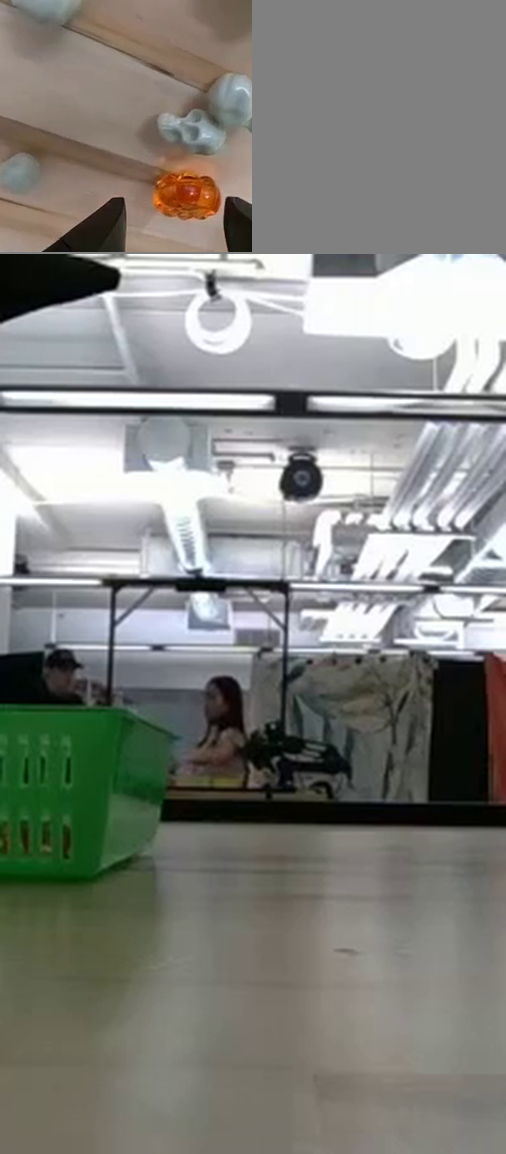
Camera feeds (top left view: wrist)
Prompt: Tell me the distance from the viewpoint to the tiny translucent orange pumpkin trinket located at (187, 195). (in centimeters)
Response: 10.8cm.

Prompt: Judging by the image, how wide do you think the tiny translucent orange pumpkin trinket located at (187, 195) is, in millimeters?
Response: 23mm.

